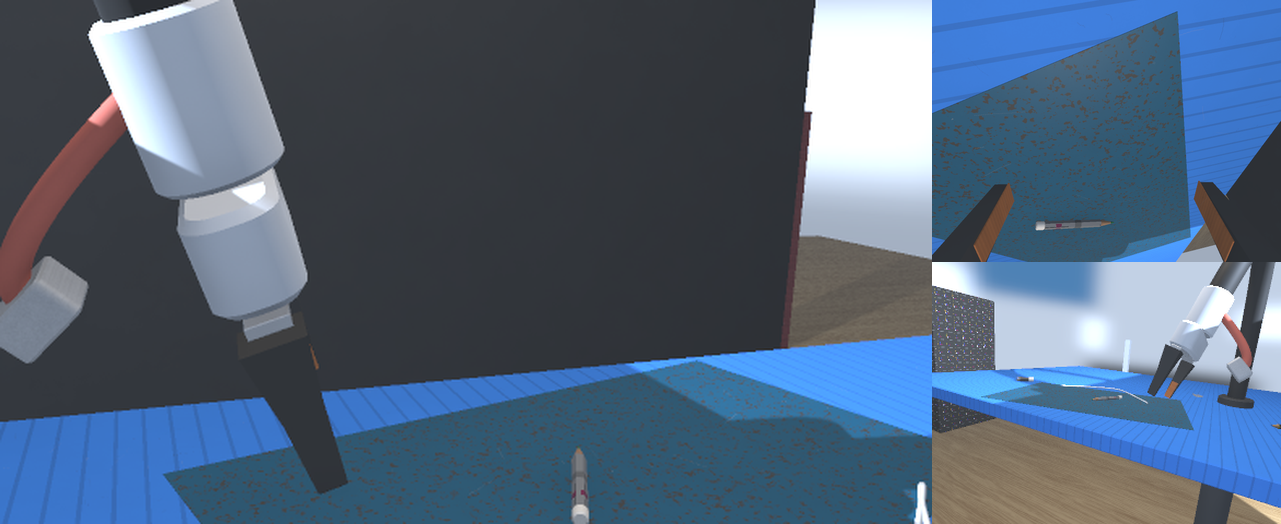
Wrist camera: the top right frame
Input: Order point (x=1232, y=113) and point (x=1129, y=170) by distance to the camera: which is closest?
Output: Point (x=1232, y=113)
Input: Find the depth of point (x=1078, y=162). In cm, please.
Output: Approx. 16.8 cm
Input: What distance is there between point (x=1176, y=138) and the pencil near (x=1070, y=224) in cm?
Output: Approx. 15.2 cm
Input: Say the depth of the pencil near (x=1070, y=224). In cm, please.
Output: Approx. 24.0 cm
